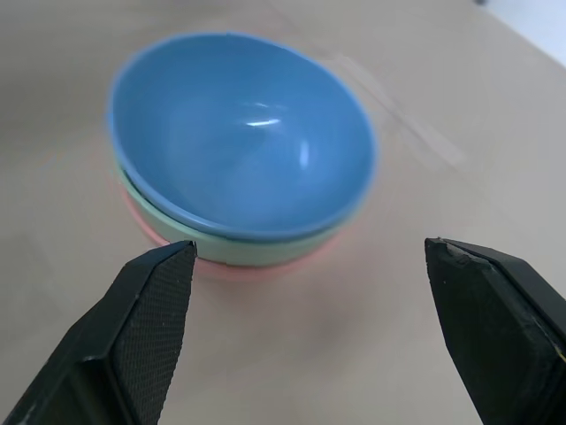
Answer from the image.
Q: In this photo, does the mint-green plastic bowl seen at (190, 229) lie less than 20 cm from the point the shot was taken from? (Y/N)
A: Y
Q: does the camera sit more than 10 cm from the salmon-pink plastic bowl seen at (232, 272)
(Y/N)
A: Y
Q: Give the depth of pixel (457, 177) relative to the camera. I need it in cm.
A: 33.4 cm
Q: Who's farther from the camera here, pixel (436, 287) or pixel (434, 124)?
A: pixel (434, 124)
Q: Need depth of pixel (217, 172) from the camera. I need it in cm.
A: 24.1 cm
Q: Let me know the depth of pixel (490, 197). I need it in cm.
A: 33.3 cm
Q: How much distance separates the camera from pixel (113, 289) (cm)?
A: 6.9 cm
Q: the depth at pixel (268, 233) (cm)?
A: 16.7 cm
